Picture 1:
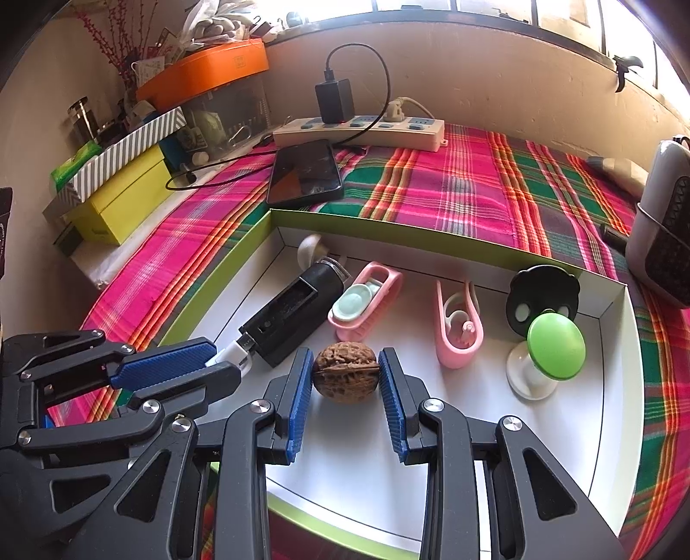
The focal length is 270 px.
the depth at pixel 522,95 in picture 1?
274 millimeters
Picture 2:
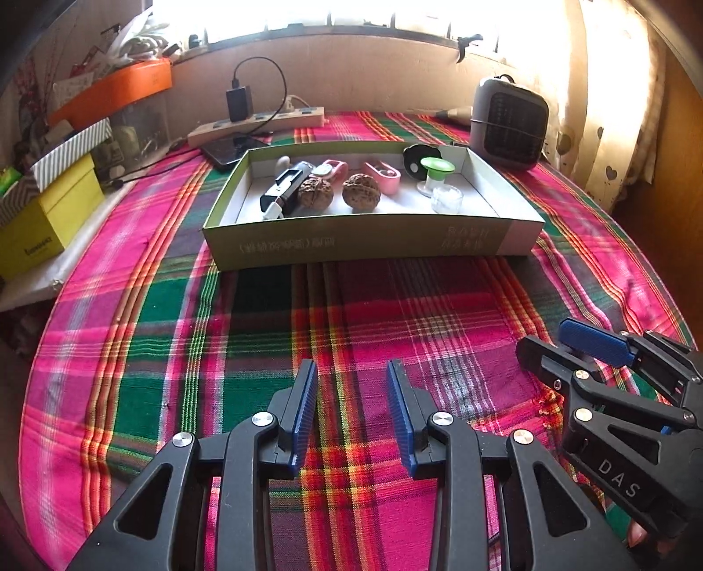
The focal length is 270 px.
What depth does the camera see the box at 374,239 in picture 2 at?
163 millimeters
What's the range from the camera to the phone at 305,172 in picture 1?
263 millimeters
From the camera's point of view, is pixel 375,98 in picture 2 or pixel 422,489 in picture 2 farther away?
Pixel 375,98 in picture 2
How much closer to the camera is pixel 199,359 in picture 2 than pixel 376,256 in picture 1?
36 millimeters
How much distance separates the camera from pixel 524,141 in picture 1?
301 millimeters
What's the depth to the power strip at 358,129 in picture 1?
304 millimeters
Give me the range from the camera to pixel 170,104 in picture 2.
390 millimeters
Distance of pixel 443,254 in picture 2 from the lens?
179 millimeters
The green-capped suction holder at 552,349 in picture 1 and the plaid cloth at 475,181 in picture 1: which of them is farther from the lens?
The plaid cloth
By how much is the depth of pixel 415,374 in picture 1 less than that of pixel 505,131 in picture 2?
152 millimeters
